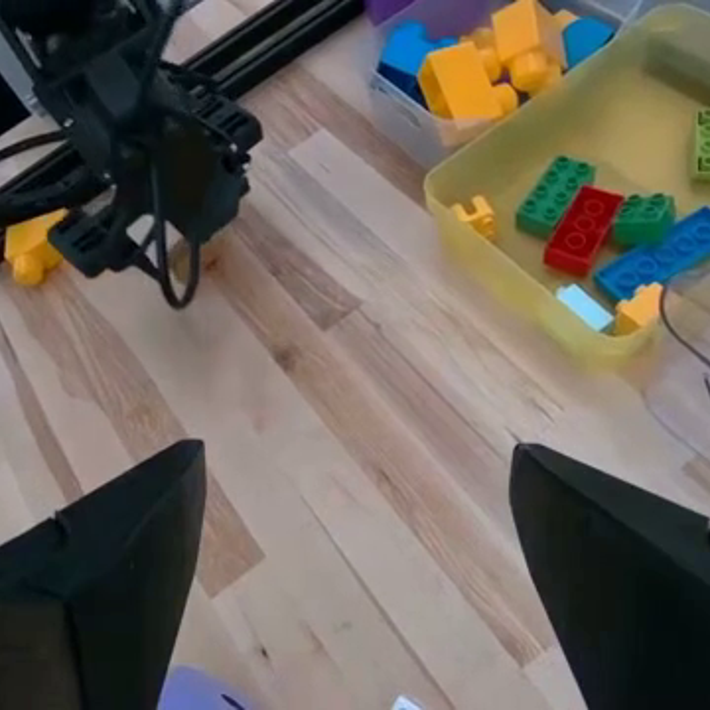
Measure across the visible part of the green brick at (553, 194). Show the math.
True size ≈ 7.0 cm
Edge pixels: (525, 232), (580, 161)
Size in pixels = √((580 − 525)² + (232 − 161)²) = 90 px
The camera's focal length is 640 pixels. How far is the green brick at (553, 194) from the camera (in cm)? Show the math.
Depth = focal length × true size ÷ size in pixels = 640 × 7.0 ÷ 90 = 49.8 cm
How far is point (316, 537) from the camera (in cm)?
43.0
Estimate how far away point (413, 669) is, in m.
0.379
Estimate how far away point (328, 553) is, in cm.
42.3
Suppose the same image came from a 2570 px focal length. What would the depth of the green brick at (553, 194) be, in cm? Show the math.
Depth = focal length × true size ÷ size in pixels = 2570 × 7.0 ÷ 90 = 199.9 cm
